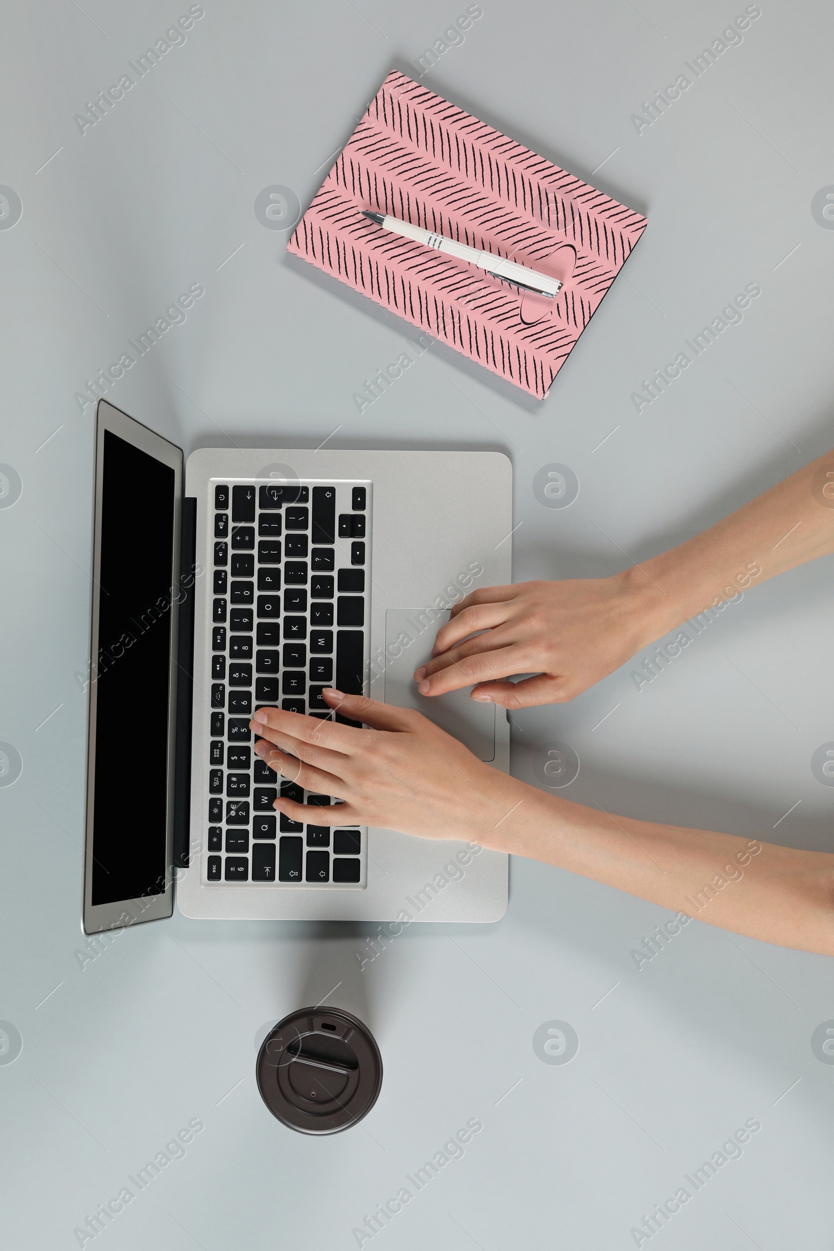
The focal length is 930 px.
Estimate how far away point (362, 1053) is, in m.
0.602
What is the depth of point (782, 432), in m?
0.667
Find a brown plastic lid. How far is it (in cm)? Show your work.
Pixel: (319, 1071)
Edge pixels: (286, 1125), (352, 1016)
Span in the image = sqrt((352 - 286)^2 + (1125 - 1016)^2) = 127 px
Physical span ≈ 8.2 cm
Distance from the camera = focal length * physical span / span in the image = 930 * 8.2 / 127 = 60.0 cm
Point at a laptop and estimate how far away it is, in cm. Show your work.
Pixel: (271, 637)
Edge pixels: (234, 918), (309, 453)
Span in the image = sqrt((309 - 234)^2 + (918 - 453)^2) = 471 px
Physical span ≈ 32.0 cm
Distance from the camera = focal length * physical span / span in the image = 930 * 32.0 / 471 = 63.2 cm
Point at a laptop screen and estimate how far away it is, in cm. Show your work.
Pixel: (134, 673)
Edge pixels: (119, 414), (130, 898)
Span in the image = sqrt((130 - 119)^2 + (898 - 414)^2) = 484 px
Physical span ≈ 29.4 cm
Distance from the camera = focal length * physical span / span in the image = 930 * 29.4 / 484 = 56.5 cm
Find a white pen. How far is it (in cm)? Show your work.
Pixel: (471, 257)
Edge pixels: (362, 211), (559, 289)
Span in the image = sqrt((559 - 362)^2 + (289 - 211)^2) = 212 px
Physical span ≈ 14.9 cm
Distance from the camera = focal length * physical span / span in the image = 930 * 14.9 / 212 = 65.4 cm
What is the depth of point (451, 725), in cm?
63.7
